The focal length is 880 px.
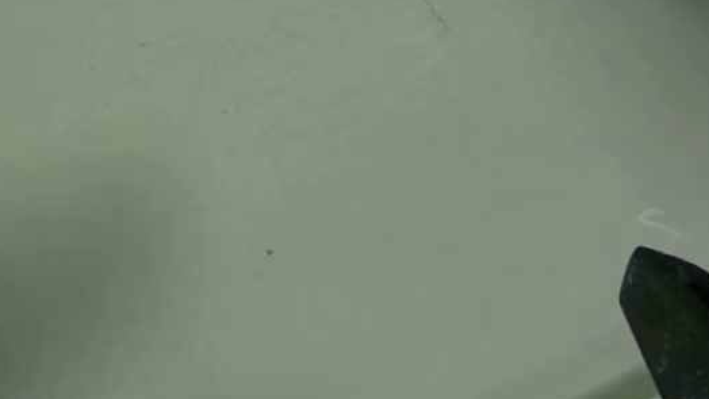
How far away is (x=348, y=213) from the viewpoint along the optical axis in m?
0.24

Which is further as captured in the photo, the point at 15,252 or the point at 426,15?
the point at 426,15

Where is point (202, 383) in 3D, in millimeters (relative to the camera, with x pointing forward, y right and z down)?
(232, -42, 50)

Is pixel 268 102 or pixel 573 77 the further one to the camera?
pixel 573 77

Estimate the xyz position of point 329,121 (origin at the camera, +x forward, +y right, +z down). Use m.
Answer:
(0.243, -0.008, -0.021)

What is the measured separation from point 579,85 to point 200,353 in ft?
0.42

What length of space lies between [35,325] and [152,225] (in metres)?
0.04

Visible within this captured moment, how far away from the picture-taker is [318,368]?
0.24 m

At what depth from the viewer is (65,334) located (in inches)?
8.82

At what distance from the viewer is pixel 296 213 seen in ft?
0.79

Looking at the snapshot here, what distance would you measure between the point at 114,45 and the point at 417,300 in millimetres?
108

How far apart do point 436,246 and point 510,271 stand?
0.02 meters

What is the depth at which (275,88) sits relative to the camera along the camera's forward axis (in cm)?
24.0

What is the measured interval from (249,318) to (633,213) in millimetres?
114

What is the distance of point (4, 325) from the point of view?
0.22 meters

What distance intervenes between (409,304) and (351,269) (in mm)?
19

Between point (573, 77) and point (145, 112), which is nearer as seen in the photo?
point (145, 112)

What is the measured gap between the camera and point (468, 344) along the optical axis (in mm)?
251

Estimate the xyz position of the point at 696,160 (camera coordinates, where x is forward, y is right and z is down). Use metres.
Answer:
(0.268, 0.096, -0.010)

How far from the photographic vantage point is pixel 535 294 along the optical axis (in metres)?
0.26

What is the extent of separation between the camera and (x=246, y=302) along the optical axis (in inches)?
9.29
